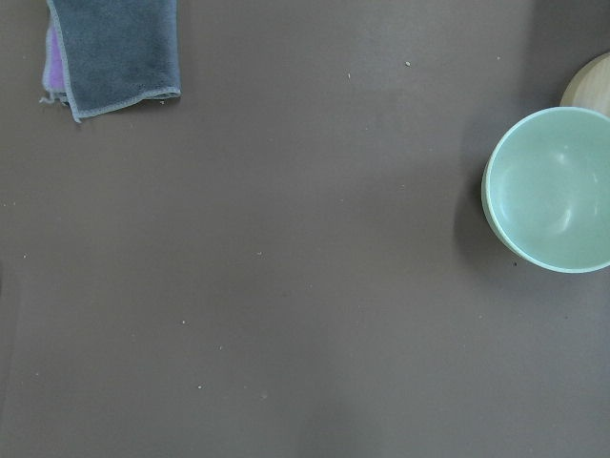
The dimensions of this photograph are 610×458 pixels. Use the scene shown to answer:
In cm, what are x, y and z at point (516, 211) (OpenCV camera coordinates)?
(19.0, -1.5, 39.9)

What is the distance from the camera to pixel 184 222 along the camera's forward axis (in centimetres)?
41.6

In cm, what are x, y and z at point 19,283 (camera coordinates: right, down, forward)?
(-27.1, 5.3, 41.5)

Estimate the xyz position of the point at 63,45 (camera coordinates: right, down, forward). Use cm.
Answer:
(-23.2, -17.4, 42.0)

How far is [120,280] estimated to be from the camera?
0.413 metres

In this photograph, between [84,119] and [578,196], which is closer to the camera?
[578,196]

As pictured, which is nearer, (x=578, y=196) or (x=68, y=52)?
(x=578, y=196)

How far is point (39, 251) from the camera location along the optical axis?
0.417 m

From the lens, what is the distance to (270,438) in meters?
0.400

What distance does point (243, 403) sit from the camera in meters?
0.403

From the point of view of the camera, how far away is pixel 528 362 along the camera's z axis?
0.399 m

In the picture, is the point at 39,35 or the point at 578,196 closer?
the point at 578,196

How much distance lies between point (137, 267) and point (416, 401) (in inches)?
11.19

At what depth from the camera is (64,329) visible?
41.1 centimetres

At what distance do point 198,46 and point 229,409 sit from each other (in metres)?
0.345

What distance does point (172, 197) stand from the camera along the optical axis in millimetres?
418

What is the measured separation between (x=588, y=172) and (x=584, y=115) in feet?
0.185

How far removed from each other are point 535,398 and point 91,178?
459 millimetres

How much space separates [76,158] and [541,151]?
43.1 cm

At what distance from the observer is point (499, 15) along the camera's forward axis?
0.422 m

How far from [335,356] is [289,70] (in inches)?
10.75
